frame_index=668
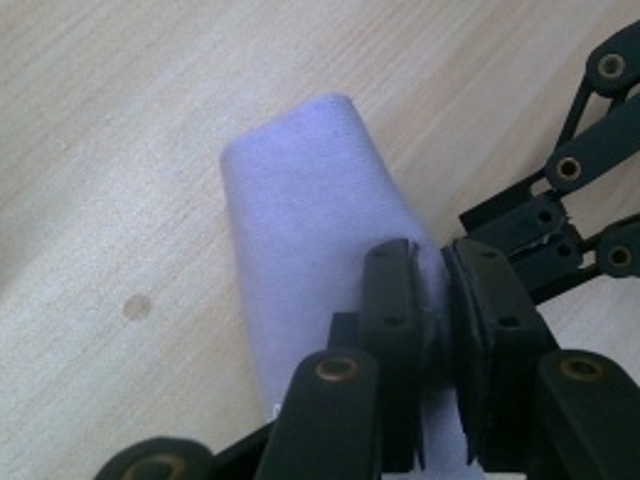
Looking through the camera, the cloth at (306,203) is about 9.6 cm away.
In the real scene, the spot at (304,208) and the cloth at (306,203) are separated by 0.1 cm, point to point.
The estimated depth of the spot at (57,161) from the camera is 14.0 cm.
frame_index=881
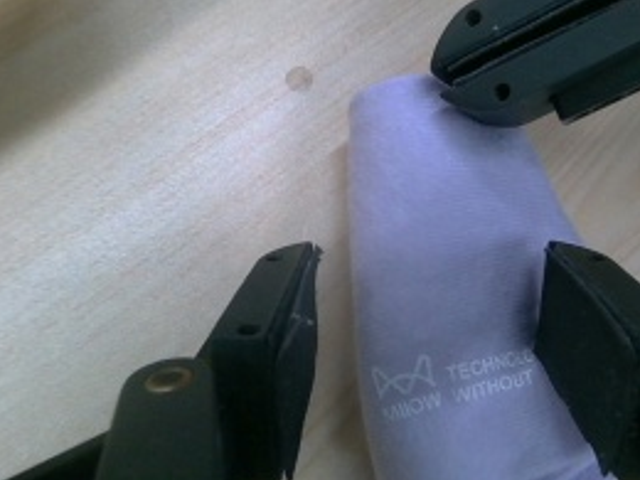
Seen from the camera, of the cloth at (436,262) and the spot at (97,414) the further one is the spot at (97,414).
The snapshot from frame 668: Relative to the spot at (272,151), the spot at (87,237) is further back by 3.9 cm.
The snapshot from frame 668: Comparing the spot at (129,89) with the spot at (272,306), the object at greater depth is the spot at (129,89).
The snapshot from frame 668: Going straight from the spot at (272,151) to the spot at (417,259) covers 3.3 cm.
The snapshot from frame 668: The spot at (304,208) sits 9.6 cm from the camera.
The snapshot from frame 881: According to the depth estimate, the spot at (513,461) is 7.9 cm from the camera.
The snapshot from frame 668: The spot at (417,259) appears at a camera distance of 9.3 cm.
